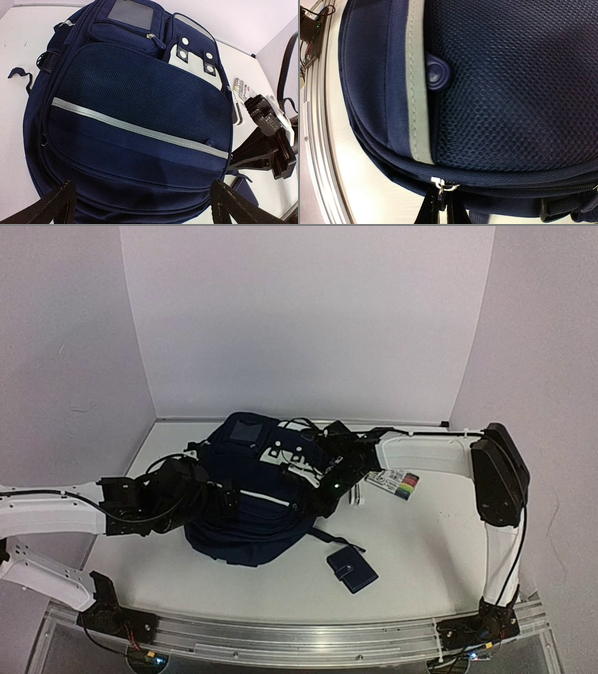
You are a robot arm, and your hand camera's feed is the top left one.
Where's the dark straps at [18, 71] relative to the claw, left or right?
Answer:
Left
If the hand keeps moving straight where it points, how far until the fingertips are level with the dark straps at [18, 71]?
Answer:
205mm
Tell me whether the hand should shift up or down, as the wrist camera sees it, to point at the dark straps at [18, 71].
Answer:
Up
